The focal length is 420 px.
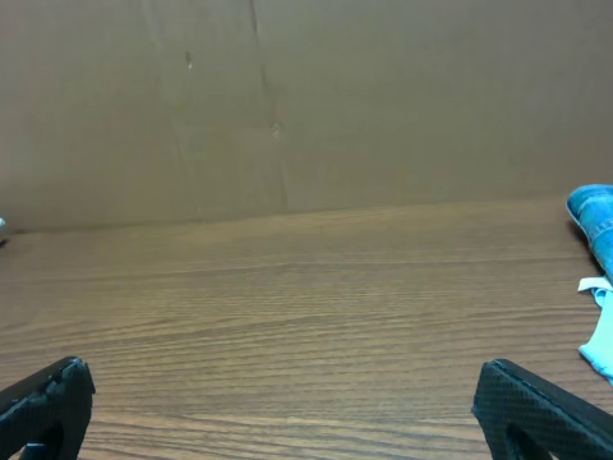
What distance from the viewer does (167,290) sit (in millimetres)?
489

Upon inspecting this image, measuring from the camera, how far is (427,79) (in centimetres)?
54.3

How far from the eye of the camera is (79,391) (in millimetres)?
88

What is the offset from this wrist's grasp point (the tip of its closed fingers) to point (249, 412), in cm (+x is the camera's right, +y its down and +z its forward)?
(-3.8, 10.4, 21.9)

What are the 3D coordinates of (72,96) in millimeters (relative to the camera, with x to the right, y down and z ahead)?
(-349, -199, 594)

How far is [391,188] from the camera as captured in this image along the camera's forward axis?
0.616m

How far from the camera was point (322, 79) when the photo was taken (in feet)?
1.815

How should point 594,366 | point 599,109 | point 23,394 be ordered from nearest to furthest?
point 23,394, point 594,366, point 599,109

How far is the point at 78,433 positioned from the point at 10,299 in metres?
0.542

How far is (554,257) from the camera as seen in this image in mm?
454

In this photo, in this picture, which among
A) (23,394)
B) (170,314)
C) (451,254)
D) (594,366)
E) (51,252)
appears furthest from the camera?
(51,252)

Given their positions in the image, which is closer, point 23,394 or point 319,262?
point 23,394

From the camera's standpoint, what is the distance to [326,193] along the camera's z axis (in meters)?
0.629

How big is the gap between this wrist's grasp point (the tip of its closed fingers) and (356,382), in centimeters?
25.3

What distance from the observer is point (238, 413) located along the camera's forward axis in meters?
0.314

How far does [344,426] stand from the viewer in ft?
0.967

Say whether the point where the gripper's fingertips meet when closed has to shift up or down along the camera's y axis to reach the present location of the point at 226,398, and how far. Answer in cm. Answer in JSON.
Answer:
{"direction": "down", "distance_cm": 10.0}

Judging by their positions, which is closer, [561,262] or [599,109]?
[561,262]

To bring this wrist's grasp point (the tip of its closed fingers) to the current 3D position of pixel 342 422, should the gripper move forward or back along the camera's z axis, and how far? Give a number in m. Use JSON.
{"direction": "forward", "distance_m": 0.202}

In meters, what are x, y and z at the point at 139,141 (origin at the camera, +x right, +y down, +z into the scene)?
(-0.254, -0.136, 0.617)

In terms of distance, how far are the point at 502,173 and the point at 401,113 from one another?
167mm

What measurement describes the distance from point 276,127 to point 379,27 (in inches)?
7.27

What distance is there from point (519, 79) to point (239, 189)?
407 mm

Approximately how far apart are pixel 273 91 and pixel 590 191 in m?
0.399

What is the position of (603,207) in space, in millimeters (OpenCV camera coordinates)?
(305, -23, 440)

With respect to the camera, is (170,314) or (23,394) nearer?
(23,394)

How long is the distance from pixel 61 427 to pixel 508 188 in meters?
0.625
